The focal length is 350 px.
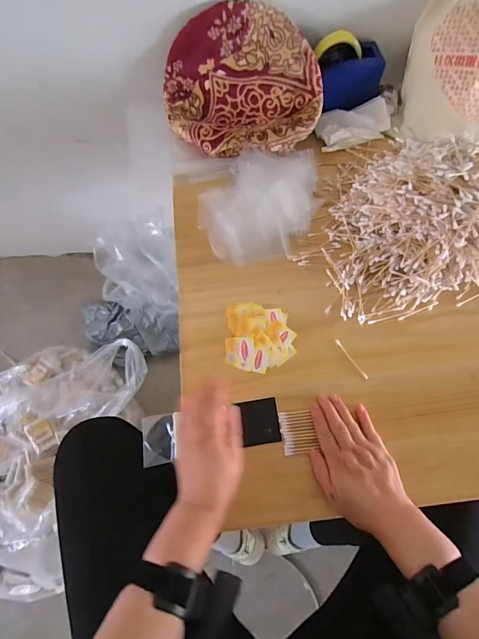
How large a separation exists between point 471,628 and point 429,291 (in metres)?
0.41

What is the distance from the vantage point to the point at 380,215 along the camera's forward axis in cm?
51.0

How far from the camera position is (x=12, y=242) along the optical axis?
1187mm

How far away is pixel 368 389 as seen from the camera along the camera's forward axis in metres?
0.51

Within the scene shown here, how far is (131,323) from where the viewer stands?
39.93 inches

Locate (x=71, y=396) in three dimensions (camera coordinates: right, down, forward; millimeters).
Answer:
(-418, 193, 867)

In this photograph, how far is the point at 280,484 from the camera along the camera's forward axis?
1.511 ft

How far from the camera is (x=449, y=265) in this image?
527 millimetres

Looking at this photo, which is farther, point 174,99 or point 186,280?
point 174,99

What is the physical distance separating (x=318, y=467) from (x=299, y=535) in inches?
16.82

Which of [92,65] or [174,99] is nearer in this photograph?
[174,99]

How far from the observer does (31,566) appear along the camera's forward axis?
0.75m

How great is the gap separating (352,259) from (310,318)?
0.400 ft

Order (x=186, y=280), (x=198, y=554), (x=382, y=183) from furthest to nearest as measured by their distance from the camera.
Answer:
(x=186, y=280), (x=382, y=183), (x=198, y=554)

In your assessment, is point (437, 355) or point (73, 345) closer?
point (437, 355)

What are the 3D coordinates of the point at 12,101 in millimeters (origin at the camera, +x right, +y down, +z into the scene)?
(-723, -698, 1124)

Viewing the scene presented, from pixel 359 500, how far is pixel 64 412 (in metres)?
0.70

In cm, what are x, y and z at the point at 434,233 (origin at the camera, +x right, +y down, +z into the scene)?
(27.2, -11.9, 47.9)

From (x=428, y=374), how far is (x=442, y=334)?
0.230 ft

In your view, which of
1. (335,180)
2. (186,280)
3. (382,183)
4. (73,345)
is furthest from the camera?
(73,345)

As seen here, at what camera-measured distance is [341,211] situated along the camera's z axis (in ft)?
1.94

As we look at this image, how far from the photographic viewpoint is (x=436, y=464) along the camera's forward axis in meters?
0.48

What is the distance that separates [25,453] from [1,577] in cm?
25.2
